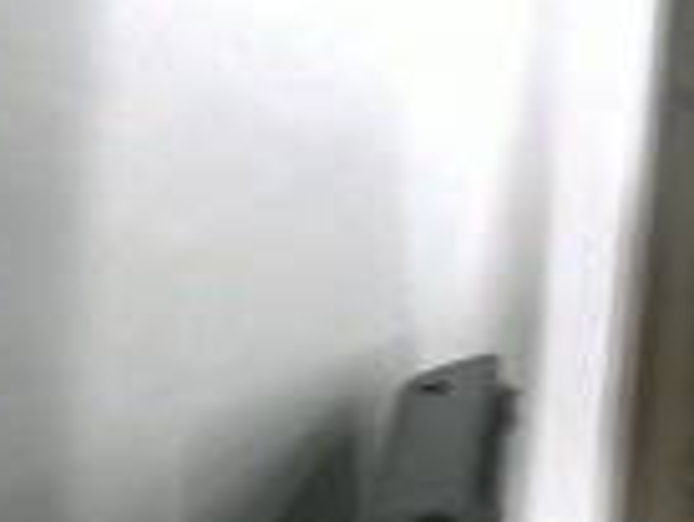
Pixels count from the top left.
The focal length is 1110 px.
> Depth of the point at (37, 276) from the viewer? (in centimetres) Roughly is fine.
roughly 8 cm
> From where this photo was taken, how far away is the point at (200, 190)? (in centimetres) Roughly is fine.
roughly 9 cm
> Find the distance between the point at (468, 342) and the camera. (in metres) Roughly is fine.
roughly 0.12 m
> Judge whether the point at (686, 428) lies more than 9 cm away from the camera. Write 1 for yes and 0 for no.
1
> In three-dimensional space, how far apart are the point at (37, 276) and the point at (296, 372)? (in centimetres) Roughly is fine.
roughly 3 cm
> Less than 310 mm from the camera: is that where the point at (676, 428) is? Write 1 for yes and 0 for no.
1
